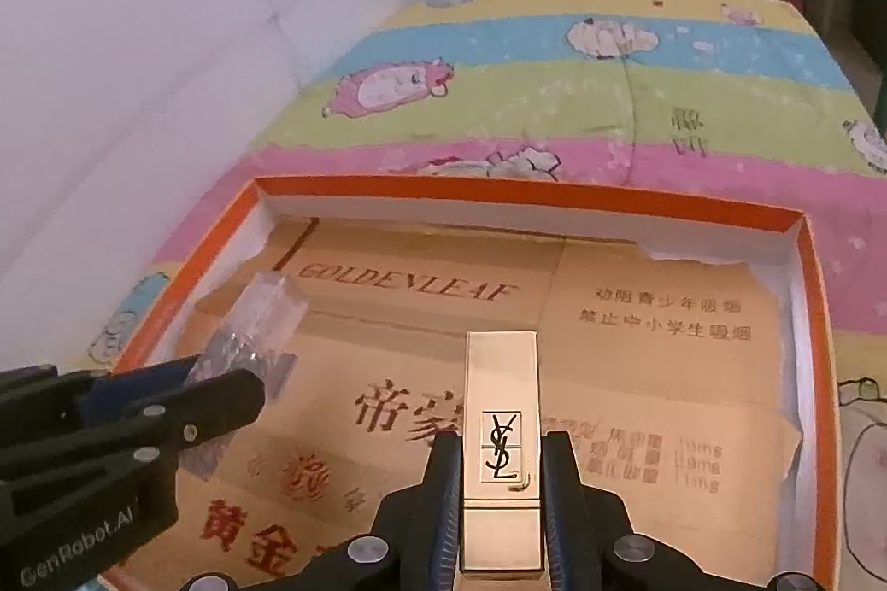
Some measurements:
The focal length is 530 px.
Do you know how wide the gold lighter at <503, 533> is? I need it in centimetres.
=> Approximately 1.6 cm
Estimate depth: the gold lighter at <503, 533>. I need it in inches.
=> Approximately 4.0 in
